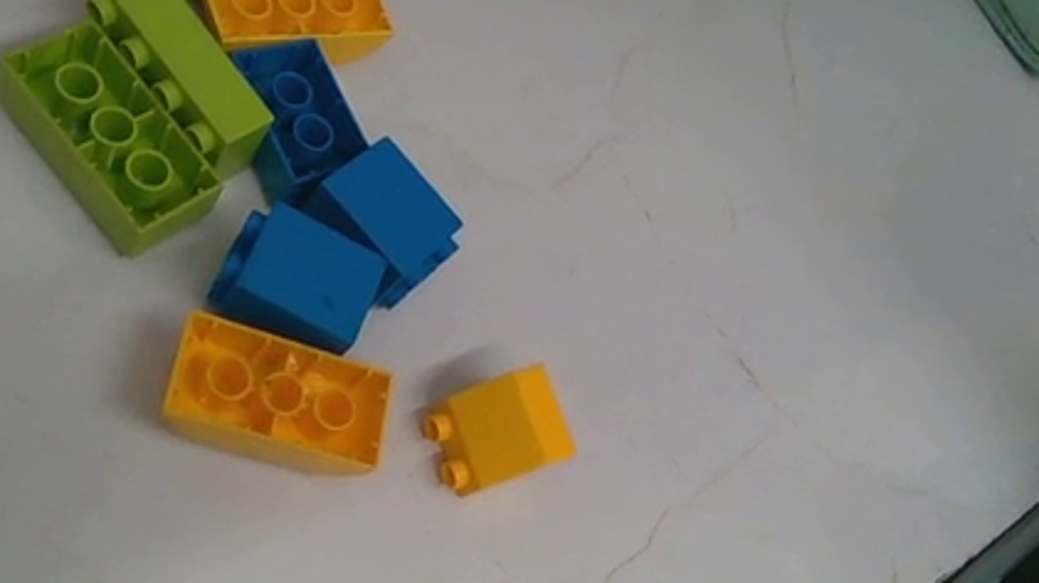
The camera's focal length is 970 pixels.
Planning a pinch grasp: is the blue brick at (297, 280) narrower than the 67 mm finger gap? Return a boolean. true
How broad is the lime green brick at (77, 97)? 35 mm
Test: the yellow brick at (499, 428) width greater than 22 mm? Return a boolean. true
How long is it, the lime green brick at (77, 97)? 66 mm
